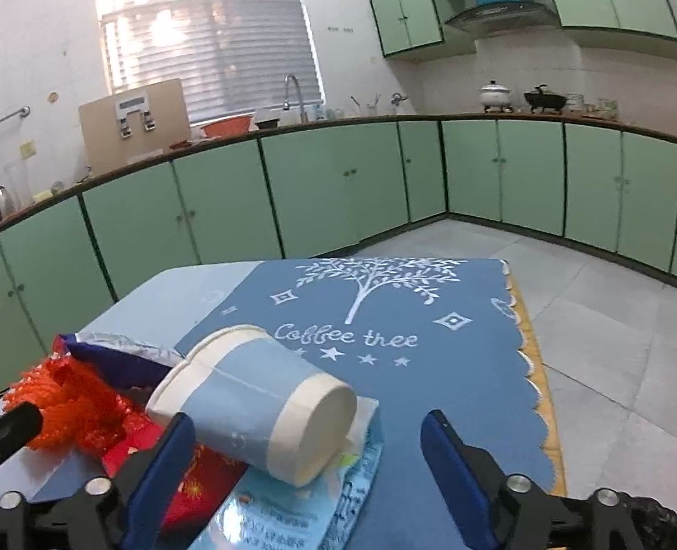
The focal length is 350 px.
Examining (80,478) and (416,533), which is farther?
(80,478)

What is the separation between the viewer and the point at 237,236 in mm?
1623

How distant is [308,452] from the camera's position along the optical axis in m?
0.120

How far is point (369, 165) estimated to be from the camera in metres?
1.977

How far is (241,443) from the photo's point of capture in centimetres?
11.9

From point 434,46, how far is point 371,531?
2.876 m

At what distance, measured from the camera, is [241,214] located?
1.612 metres

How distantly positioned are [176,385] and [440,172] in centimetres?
250.6

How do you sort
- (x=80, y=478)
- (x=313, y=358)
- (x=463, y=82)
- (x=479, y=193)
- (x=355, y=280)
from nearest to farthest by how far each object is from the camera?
(x=80, y=478) < (x=313, y=358) < (x=355, y=280) < (x=479, y=193) < (x=463, y=82)

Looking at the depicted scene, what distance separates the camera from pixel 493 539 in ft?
0.178

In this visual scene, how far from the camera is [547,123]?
159.6cm

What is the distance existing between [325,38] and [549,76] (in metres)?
1.654

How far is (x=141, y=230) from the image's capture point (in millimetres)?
1341

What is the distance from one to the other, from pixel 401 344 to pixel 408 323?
0.031m

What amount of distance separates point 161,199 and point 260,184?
1.609 ft

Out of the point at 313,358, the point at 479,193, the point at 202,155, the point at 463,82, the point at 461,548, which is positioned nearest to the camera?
the point at 461,548

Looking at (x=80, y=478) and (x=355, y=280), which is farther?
(x=355, y=280)

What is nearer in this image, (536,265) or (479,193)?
(536,265)

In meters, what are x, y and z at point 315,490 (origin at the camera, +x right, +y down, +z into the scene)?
(-0.009, 0.094, 0.129)

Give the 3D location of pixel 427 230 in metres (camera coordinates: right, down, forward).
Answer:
(0.610, -0.318, 2.304)

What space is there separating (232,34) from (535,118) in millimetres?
1940

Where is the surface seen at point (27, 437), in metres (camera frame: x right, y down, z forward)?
(-0.145, 0.070, 0.096)

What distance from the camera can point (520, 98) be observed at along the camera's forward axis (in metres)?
2.090
